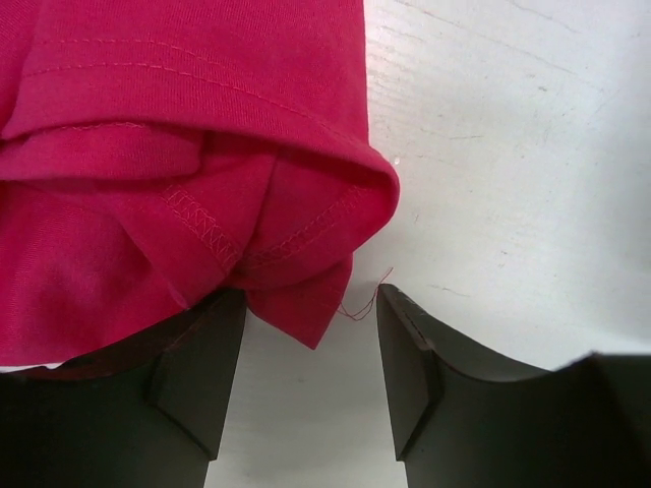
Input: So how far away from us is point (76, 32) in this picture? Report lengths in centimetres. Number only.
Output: 9.1
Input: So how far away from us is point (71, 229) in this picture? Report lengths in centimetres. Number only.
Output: 11.7
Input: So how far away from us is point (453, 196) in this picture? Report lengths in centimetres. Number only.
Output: 15.4
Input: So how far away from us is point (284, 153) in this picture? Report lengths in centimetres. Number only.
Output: 11.3
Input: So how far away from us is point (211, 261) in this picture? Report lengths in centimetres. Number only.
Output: 10.8
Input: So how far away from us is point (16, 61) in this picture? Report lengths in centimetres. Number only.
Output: 10.3
